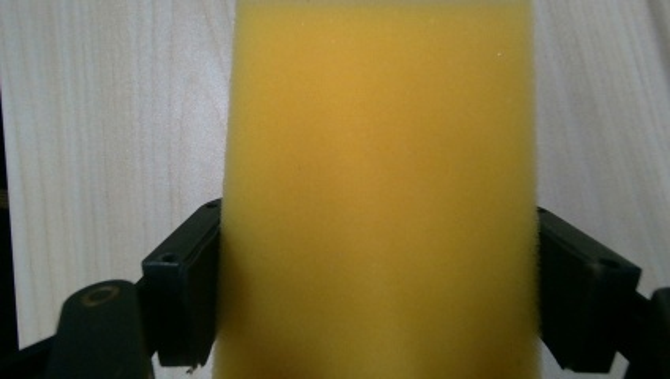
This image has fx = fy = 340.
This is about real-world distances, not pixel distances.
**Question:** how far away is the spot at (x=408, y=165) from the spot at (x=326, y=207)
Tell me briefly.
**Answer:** Roughly 0.018 meters.

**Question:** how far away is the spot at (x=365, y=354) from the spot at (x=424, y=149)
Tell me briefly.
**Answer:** Roughly 0.041 meters.

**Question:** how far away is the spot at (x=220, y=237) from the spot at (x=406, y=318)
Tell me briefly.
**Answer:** Roughly 0.042 meters.

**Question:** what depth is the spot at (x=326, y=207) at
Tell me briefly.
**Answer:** The depth is 0.066 meters.

